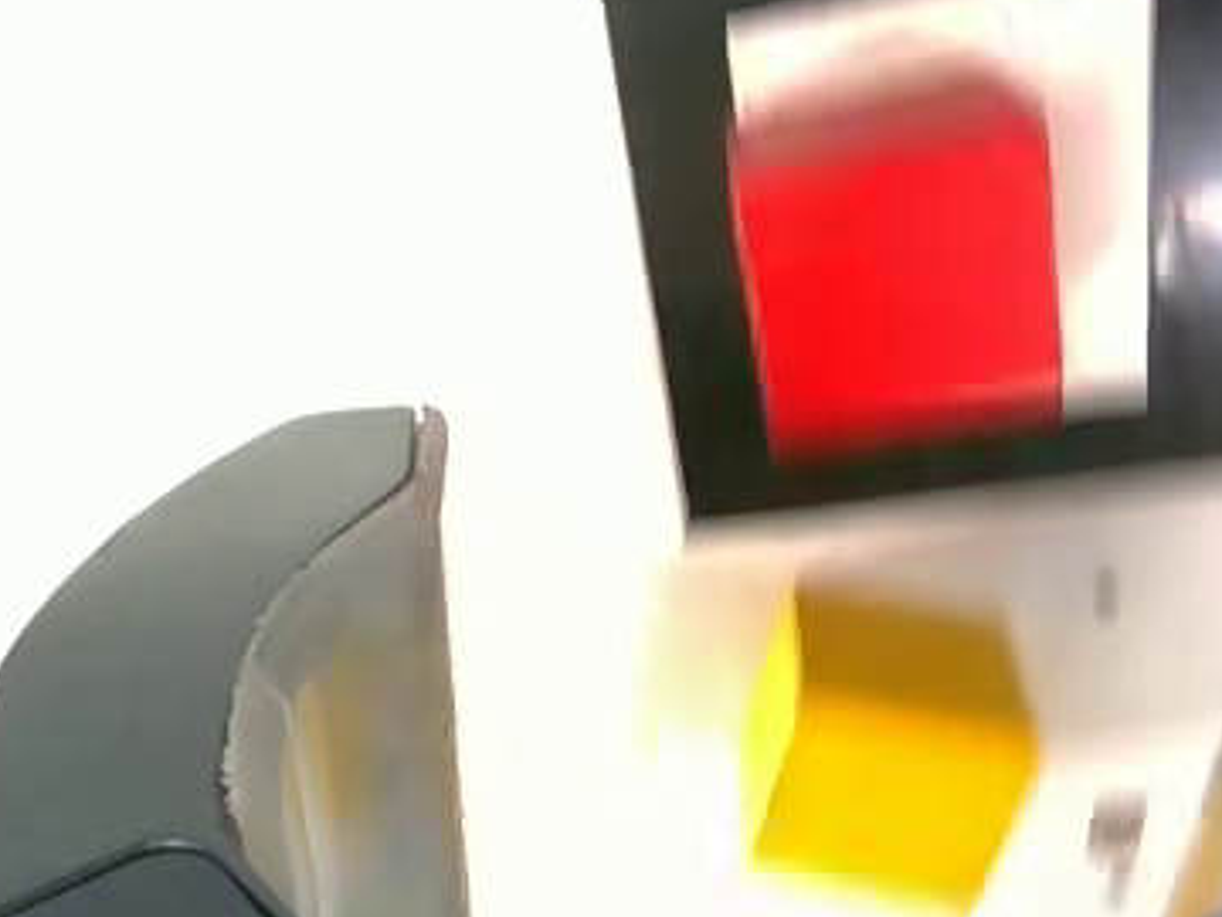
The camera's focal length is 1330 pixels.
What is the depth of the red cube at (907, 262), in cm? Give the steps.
True span ≈ 4.0 cm
Endpoints: (749, 286), (1054, 241)
Apparent span = √((1054 - 749)² + (286 - 241)²) = 308 px
Distance from the camera = focal length × true span / apparent span = 1330 × 4.0 / 308 = 17.3 cm
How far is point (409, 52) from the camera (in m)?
0.218
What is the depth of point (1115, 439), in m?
0.227
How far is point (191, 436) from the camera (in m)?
0.261
